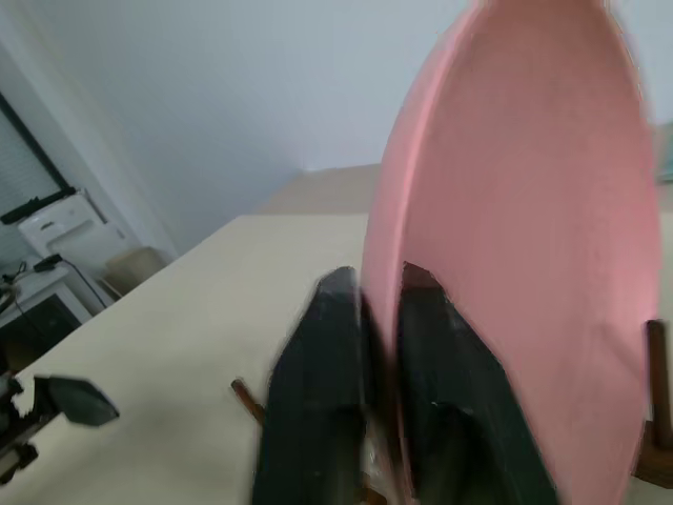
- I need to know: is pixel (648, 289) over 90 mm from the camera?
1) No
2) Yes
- 2) Yes
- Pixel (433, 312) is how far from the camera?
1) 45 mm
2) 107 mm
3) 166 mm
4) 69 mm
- 4) 69 mm
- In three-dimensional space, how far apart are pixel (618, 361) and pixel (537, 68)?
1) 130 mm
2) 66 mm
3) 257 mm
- 1) 130 mm
